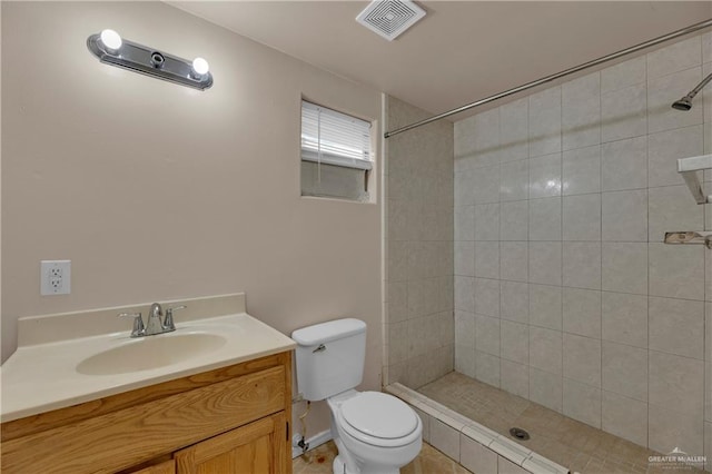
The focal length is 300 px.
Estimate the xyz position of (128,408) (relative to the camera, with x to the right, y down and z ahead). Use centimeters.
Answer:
(-62, 47, 83)

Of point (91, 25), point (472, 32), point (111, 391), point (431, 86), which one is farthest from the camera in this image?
point (431, 86)

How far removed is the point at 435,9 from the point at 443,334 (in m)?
2.22

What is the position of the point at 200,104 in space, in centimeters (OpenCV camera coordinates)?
(-72, -62, 141)

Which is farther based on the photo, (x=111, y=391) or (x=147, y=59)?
(x=147, y=59)

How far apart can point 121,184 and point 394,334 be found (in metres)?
1.81

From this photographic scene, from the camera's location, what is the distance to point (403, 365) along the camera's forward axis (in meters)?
2.25

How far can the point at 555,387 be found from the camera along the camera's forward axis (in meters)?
2.06

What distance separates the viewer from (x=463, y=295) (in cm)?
260

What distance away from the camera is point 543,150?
7.00ft

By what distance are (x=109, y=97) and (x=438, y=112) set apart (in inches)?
85.3

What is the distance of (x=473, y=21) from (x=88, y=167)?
70.5 inches

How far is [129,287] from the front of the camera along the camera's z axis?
1.25 metres

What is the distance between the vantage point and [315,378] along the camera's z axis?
5.22 ft

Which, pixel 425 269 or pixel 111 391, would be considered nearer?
pixel 111 391

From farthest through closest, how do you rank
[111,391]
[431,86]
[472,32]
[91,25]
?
[431,86], [472,32], [91,25], [111,391]

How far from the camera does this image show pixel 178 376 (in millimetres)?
885

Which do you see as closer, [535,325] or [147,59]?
[147,59]

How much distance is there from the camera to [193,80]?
4.42 feet

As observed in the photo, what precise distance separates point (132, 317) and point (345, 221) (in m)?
1.17

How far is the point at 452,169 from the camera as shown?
2662mm

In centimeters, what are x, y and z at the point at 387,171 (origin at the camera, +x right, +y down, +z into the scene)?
(22, -46, 215)

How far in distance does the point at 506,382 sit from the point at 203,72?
2752 mm
